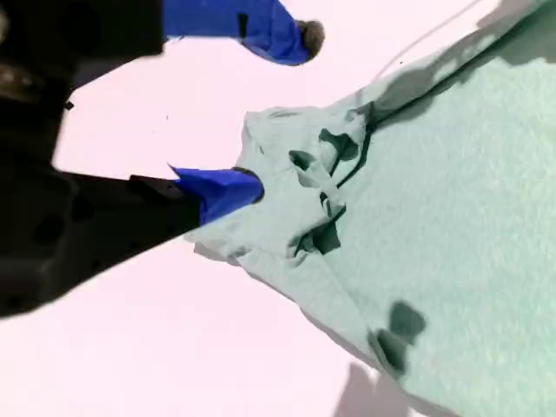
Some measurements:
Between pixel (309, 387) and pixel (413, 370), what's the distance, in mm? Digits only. 53
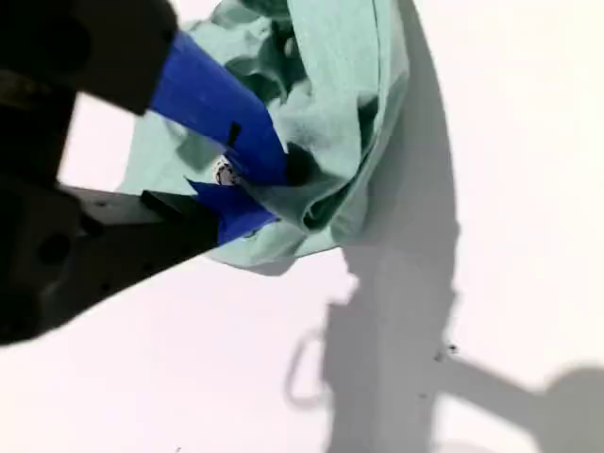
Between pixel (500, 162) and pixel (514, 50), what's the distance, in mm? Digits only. 40
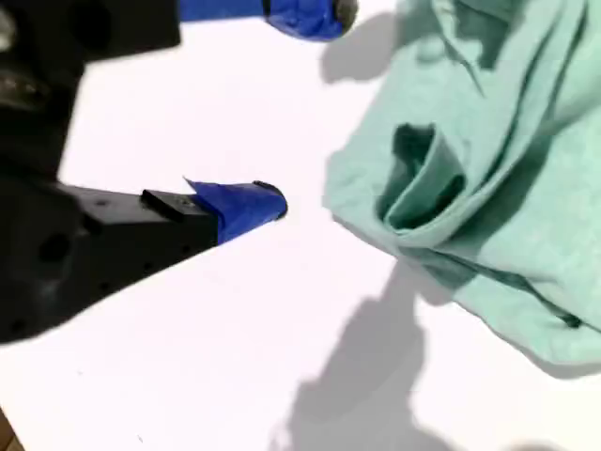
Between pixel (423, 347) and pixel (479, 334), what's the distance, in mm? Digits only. 25
